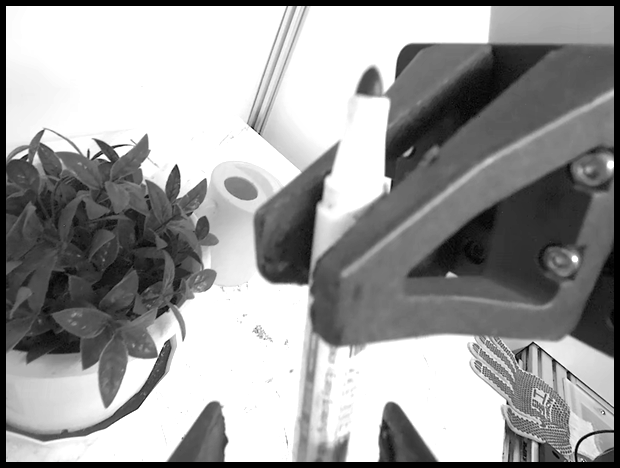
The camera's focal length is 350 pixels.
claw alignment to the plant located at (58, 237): Left by 12.8 centimeters; up by 0.1 centimeters.
